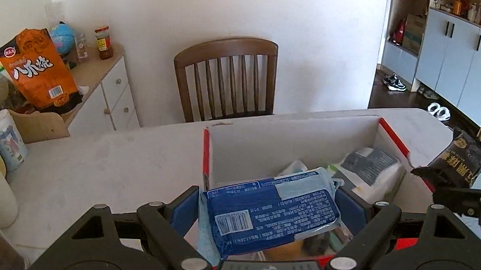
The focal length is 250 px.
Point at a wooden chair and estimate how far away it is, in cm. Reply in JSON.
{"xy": [226, 50], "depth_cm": 102.1}
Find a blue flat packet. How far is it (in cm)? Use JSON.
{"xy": [271, 216], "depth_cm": 13.2}
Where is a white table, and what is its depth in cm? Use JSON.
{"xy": [85, 174], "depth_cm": 39.3}
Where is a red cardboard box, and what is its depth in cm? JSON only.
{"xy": [299, 140], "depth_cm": 38.5}
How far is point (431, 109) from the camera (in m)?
2.108
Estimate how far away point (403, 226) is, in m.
0.082
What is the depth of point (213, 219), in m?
0.128
